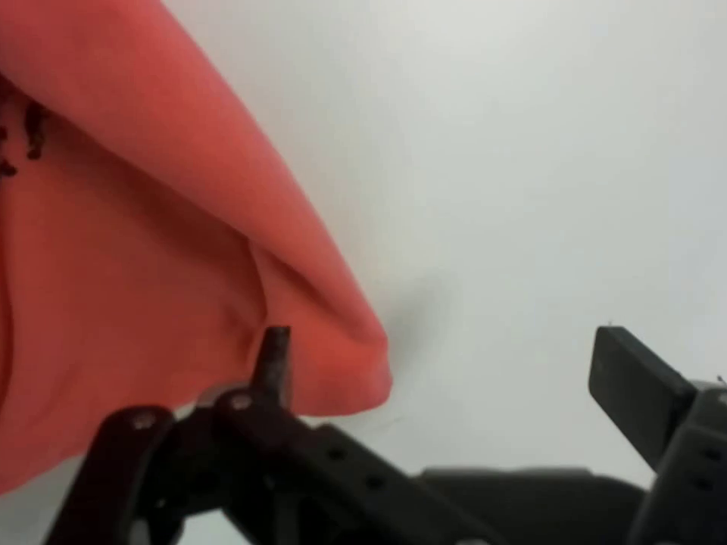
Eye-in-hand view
**Pixel 260,157 or pixel 295,114, farther from camera?**
That's pixel 295,114.

**Pixel 440,466 or the sweatshirt located at 117,249, farther from camera?**
That's pixel 440,466.

**Pixel 363,512 or pixel 703,359, farther from camera?**
That's pixel 703,359.

**Pixel 187,127 or pixel 500,221, farther from camera?**
That's pixel 500,221.

**Pixel 500,221 to the sweatshirt located at 117,249, how far?**
That's roughly 14.9 centimetres.

**In the actual world, pixel 295,114 is how far from pixel 187,127?**
About 5.5 centimetres apart.

